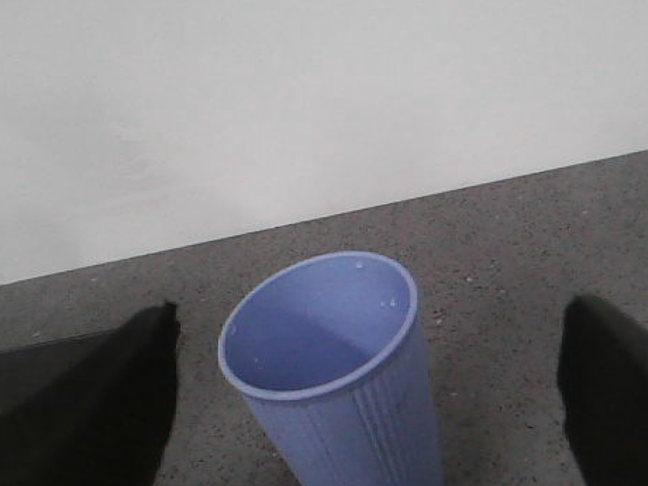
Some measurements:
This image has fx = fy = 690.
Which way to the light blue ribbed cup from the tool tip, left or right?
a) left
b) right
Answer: a) left
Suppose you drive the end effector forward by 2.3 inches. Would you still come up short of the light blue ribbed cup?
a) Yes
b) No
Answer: a) Yes
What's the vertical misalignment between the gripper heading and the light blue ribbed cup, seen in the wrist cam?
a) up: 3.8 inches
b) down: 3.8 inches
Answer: b) down: 3.8 inches
